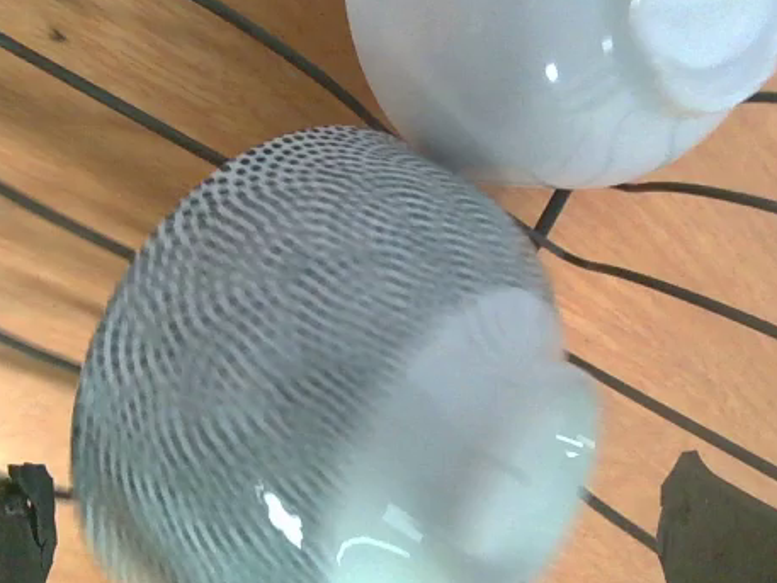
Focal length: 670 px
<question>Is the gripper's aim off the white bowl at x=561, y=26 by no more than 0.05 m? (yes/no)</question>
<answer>no</answer>
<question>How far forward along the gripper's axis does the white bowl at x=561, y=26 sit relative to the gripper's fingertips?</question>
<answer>I'd say 2.4 in.</answer>
